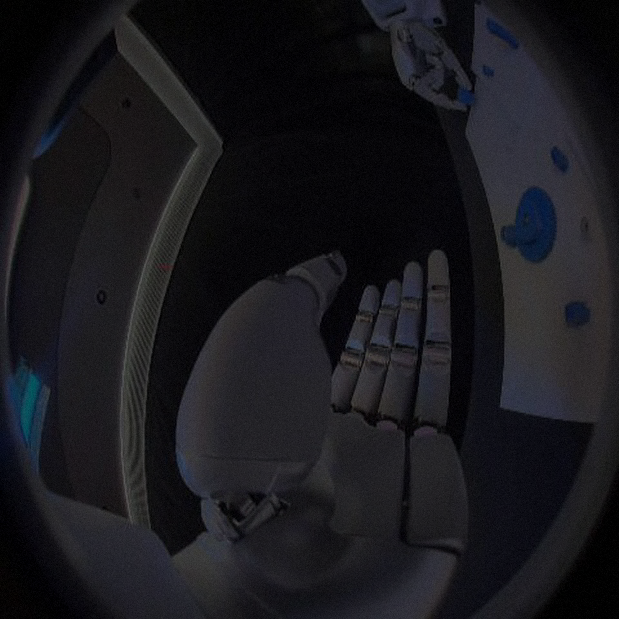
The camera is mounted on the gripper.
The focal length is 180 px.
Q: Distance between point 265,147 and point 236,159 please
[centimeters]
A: Around 28.1 centimeters
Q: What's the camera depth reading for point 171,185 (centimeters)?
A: Around 91.5 centimeters
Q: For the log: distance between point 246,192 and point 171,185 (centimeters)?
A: Around 74.6 centimeters
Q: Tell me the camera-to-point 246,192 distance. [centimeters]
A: Around 82.2 centimeters
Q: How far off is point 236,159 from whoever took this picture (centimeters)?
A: Around 102.0 centimeters
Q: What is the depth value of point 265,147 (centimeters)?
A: Around 91.2 centimeters
